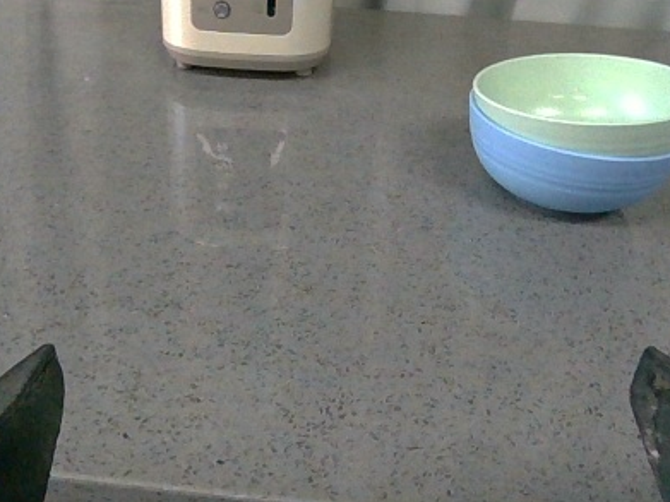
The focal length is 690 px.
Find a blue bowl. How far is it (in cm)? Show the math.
Position in the image: (545, 175)
Endpoints: (474, 145), (664, 183)
Span in pixels = √((664 − 474)² + (183 − 145)²) = 194 px
Real span ≈ 11.1 cm
Distance = focal length × real span / span in pixels = 690 × 11.1 / 194 = 39.5 cm
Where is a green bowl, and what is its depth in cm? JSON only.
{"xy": [598, 105], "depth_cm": 46.2}
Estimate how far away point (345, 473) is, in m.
0.26
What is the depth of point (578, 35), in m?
0.77
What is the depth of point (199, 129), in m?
0.52
